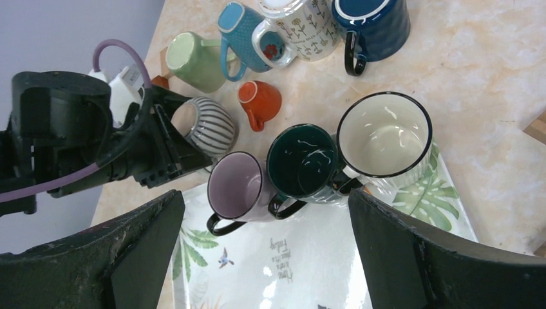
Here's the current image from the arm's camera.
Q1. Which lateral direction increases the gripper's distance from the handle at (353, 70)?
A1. left

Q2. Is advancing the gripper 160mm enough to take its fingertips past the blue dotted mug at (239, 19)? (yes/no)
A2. no

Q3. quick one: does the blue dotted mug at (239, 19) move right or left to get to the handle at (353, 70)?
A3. right

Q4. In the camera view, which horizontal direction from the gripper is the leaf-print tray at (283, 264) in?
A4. right

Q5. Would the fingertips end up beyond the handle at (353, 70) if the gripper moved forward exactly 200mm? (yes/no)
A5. no

